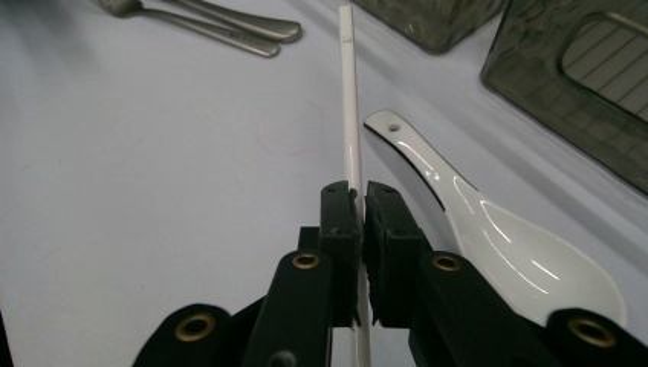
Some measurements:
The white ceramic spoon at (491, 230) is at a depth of thirteen centimetres.
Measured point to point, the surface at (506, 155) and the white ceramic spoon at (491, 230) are five centimetres apart.
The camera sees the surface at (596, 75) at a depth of eighteen centimetres.
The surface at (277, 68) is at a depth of twenty-one centimetres.
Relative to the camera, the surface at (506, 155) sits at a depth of sixteen centimetres.
